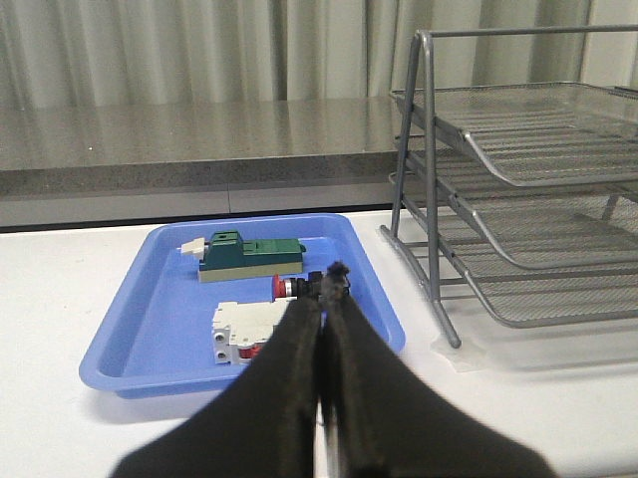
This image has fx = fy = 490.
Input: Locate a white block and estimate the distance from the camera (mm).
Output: (244, 329), 412 mm
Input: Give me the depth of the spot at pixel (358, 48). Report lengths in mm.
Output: Approximately 1273 mm
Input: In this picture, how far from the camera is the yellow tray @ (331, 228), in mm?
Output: Yellow tray not found
